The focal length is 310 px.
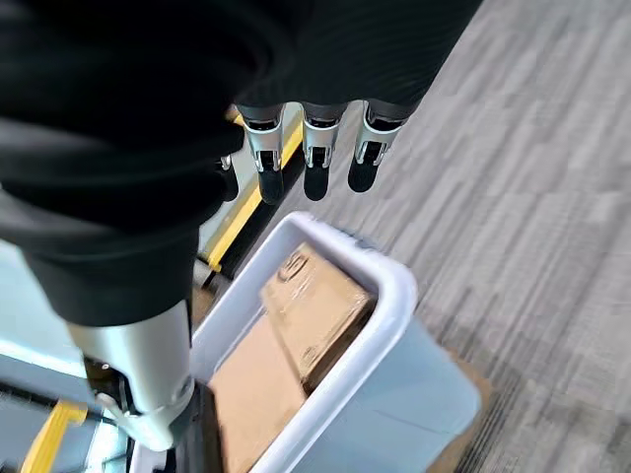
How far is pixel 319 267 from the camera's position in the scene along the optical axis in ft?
1.387

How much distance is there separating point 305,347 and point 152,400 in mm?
292

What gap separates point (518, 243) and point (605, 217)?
138 mm

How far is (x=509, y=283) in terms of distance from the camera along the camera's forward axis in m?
0.599

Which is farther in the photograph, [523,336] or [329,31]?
[523,336]

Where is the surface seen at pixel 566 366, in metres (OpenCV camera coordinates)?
(0.409, 0.176, 0.478)

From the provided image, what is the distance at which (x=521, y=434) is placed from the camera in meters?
0.474

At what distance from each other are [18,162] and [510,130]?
98.7 cm

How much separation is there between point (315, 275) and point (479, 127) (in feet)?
2.488

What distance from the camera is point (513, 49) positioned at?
93.0 cm

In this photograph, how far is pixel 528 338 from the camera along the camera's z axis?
530 mm

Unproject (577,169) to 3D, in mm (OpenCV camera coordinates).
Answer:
(554, -163, 622)

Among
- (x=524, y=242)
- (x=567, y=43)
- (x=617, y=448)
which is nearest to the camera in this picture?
(x=617, y=448)

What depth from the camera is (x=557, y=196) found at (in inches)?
24.55

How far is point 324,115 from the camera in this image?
0.452 ft

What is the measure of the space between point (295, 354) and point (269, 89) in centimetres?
33.1

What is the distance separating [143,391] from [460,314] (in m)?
0.674

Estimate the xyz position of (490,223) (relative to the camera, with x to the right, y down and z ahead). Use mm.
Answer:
(424, -63, 698)

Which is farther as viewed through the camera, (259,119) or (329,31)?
(259,119)

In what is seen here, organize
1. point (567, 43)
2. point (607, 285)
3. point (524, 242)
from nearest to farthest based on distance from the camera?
1. point (607, 285)
2. point (524, 242)
3. point (567, 43)

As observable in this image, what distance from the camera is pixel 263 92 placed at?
0.274 feet

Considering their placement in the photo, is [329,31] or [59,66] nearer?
[59,66]

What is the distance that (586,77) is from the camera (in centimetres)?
71.0
